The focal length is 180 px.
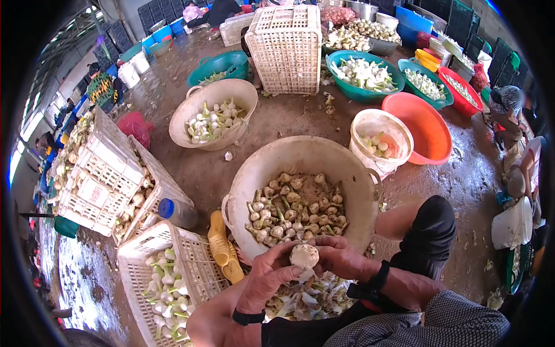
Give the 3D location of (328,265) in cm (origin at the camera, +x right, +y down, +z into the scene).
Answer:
(9.9, 18.5, 34.2)

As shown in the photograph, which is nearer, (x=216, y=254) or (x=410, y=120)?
(x=216, y=254)

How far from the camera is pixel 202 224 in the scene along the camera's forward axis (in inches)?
28.06

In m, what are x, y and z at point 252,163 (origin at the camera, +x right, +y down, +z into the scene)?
(-0.119, -0.062, 0.696)

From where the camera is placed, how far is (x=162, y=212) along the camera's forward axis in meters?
0.54

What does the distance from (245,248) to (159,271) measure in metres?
0.45

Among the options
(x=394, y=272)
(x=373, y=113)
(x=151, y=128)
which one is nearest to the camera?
(x=394, y=272)

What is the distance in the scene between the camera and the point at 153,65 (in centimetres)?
221.7

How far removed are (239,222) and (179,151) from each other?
705 mm

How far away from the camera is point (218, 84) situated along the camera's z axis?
98.8 cm

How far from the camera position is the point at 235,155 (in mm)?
903

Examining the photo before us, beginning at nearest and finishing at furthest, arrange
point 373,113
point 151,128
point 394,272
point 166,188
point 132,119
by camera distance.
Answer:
point 394,272
point 166,188
point 373,113
point 132,119
point 151,128

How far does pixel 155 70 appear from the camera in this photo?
6.621 feet

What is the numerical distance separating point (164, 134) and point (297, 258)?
50.92 inches

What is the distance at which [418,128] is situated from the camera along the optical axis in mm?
843

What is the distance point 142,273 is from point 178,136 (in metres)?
0.74

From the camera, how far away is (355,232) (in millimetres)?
606

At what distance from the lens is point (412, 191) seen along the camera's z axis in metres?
0.73

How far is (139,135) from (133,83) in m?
2.40

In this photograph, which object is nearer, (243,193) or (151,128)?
(243,193)

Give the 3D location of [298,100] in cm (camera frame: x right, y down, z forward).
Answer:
(10.4, -50.4, 105.3)

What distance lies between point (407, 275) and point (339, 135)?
0.79 metres
